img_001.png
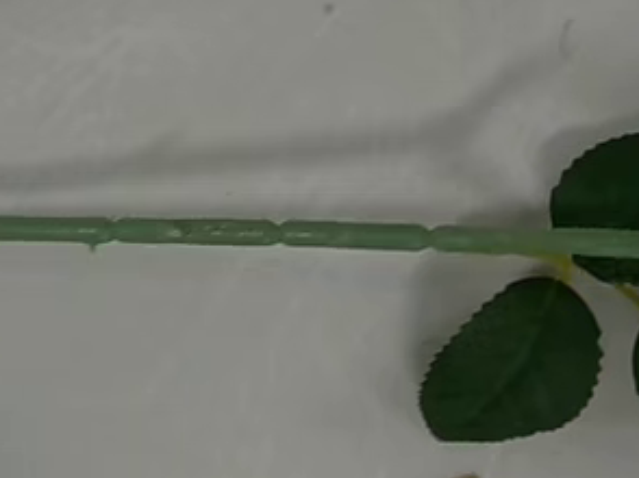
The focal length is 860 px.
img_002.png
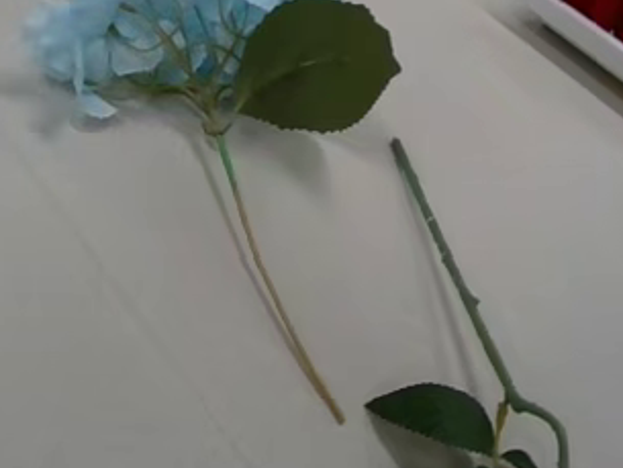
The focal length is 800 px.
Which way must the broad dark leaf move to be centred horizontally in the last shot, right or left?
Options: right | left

left

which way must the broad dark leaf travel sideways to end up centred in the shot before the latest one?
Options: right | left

left

